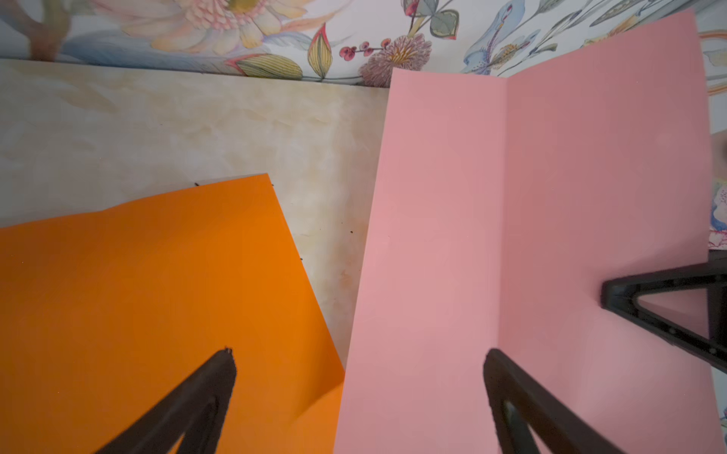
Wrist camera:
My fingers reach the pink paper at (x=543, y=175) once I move 135mm to the right, 32mm up and 118mm forward.
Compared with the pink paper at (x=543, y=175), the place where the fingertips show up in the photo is lower.
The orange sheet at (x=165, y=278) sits 140mm from the gripper's fingertips.
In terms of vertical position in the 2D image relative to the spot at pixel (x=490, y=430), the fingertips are further up.
